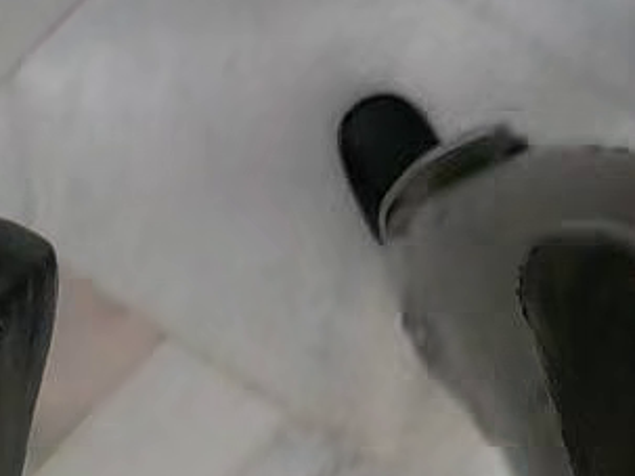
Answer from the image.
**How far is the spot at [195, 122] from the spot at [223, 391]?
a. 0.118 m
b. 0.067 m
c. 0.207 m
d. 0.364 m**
c.

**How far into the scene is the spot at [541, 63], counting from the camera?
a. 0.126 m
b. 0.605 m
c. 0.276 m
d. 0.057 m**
b.

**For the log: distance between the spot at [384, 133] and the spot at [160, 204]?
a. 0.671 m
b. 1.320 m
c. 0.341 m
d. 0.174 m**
d.

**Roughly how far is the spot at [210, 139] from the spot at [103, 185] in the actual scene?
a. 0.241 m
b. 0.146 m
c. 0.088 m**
c.

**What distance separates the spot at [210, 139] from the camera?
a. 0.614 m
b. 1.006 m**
a.

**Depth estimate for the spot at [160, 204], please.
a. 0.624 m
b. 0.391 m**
a.

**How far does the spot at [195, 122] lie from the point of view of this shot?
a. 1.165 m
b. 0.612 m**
b.

